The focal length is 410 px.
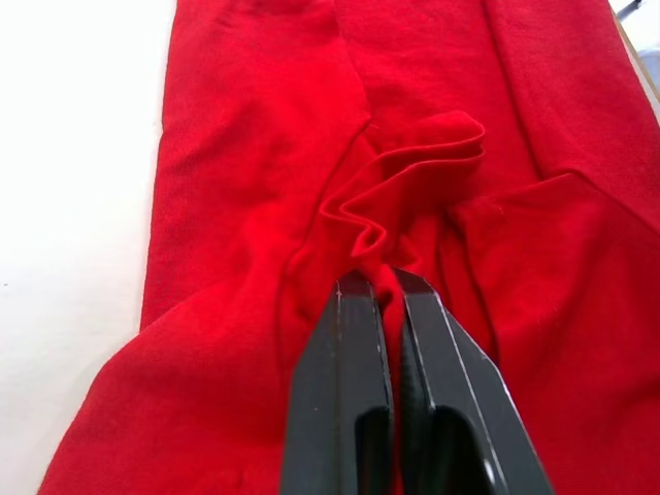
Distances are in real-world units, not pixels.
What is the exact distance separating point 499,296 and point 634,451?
4.4 centimetres

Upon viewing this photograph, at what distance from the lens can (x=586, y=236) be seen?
11.5cm

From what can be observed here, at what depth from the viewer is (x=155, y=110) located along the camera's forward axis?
0.536 ft

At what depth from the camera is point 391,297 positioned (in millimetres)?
76

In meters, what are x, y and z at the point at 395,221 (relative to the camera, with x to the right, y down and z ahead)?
(0.017, -0.007, 0.109)

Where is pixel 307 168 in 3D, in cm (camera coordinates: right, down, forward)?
(-0.7, -2.4, 12.8)

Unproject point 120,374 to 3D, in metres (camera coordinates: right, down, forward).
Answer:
(-0.047, 0.029, 0.090)

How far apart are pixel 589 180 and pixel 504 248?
4.3 cm

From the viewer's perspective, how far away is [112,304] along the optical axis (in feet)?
0.394

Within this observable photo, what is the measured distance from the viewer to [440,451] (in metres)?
0.059

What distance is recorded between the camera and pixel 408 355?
2.60 inches

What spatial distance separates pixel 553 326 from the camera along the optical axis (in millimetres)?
98

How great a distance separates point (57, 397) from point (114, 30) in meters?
0.165

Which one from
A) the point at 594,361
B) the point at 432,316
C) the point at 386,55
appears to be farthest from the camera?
the point at 386,55

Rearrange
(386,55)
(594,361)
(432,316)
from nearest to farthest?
(432,316) < (594,361) < (386,55)

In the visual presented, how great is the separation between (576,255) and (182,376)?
10.6cm

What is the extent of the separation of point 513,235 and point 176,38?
0.160 meters

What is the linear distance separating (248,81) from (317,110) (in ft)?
0.099

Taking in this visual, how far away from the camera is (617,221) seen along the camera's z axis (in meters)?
0.120

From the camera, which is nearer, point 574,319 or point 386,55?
point 574,319

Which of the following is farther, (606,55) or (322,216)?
(606,55)

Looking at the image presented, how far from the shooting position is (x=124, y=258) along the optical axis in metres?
0.129
